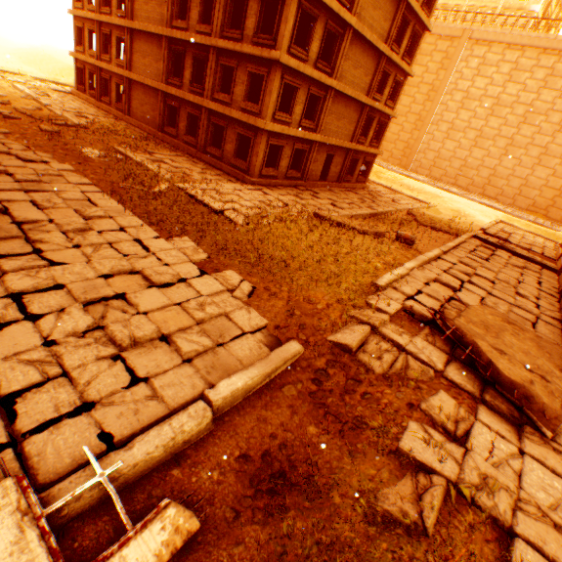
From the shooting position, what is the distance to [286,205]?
16612 millimetres

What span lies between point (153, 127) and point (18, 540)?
2617 cm

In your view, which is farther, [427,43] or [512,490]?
[427,43]

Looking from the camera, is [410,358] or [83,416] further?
[410,358]

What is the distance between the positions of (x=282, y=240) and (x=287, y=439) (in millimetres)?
7218

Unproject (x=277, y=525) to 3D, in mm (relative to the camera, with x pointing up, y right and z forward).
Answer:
(-3281, -47, 4179)

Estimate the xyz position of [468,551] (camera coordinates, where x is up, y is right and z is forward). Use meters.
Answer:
(-3.31, 2.30, 3.76)

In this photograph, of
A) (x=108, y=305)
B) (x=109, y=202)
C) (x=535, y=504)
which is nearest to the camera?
(x=535, y=504)

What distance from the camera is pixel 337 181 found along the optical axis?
84.1 ft

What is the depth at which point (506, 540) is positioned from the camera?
157 inches

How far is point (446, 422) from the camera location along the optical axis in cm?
545

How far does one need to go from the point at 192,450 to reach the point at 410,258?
11138 mm

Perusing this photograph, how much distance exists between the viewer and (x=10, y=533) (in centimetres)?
307

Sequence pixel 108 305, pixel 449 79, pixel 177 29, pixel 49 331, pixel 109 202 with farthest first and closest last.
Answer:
pixel 449 79
pixel 177 29
pixel 109 202
pixel 108 305
pixel 49 331

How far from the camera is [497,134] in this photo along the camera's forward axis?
41.6 m

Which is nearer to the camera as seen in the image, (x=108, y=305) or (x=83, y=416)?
(x=83, y=416)

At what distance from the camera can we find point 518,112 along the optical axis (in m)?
39.8

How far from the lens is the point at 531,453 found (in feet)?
17.2

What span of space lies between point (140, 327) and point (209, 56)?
18686mm

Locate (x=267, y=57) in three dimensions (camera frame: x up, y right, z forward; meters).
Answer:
(11.21, -0.66, 15.76)

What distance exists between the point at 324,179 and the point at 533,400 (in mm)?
21237

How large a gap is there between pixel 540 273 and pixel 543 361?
41.2 ft

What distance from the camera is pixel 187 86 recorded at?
2061cm
